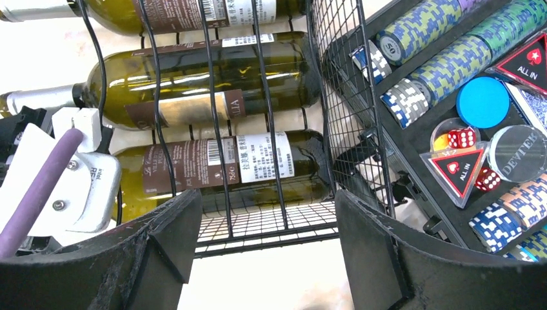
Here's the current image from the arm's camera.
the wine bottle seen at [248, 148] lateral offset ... 18 mm left
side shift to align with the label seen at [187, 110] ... 72 mm left
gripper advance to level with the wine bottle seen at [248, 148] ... 82 mm
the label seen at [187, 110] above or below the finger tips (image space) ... above
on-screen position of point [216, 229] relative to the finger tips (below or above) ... below
